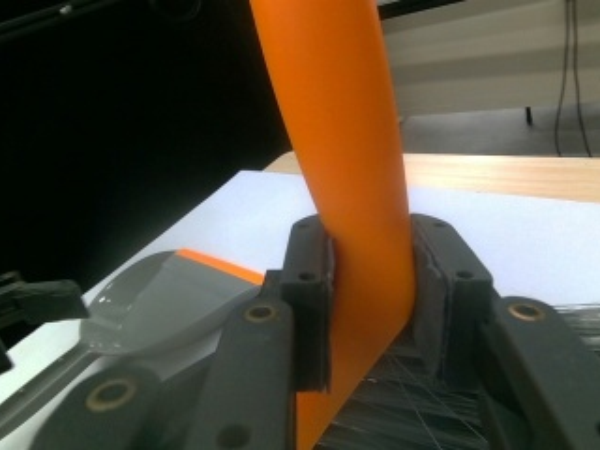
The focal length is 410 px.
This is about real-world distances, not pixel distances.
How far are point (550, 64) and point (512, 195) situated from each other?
1.122 meters

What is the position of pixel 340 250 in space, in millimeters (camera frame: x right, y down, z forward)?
(9, 6, 90)

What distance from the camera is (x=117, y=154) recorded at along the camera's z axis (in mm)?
943

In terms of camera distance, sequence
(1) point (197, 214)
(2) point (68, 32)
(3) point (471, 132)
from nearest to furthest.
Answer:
(1) point (197, 214) → (2) point (68, 32) → (3) point (471, 132)

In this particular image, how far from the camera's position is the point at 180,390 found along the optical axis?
0.064 meters

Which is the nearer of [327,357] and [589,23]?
[327,357]

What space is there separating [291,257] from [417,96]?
165.1 cm

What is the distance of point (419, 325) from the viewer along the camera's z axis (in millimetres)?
91

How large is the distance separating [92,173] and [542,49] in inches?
50.98

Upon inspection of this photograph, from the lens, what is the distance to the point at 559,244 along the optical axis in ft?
0.978

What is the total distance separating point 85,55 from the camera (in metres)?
0.887

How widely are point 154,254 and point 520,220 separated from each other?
404 millimetres

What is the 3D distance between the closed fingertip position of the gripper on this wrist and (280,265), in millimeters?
314

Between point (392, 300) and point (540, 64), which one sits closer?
point (392, 300)

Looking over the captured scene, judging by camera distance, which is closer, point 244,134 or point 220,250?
point 220,250

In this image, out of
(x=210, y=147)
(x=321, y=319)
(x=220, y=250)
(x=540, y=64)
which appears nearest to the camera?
(x=321, y=319)

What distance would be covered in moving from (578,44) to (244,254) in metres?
1.226

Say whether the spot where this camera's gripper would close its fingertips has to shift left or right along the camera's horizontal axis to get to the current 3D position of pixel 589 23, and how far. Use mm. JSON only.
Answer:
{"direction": "right", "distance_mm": 796}

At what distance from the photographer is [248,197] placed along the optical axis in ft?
1.902

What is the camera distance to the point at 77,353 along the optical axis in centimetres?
36.7

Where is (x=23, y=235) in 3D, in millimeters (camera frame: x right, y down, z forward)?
(-535, 20, 829)

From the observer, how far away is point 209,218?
1.884 ft

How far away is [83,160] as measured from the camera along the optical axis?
893 millimetres

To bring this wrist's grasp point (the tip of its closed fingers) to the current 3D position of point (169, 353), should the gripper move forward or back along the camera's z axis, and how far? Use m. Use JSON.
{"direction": "forward", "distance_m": 0.262}

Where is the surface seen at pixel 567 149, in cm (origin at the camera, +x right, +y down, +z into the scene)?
(97.3, -27.7, 140.7)

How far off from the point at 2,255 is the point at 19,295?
0.698m

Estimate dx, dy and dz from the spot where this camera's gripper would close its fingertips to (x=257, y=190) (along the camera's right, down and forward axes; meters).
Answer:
(-0.077, -0.056, 0.476)
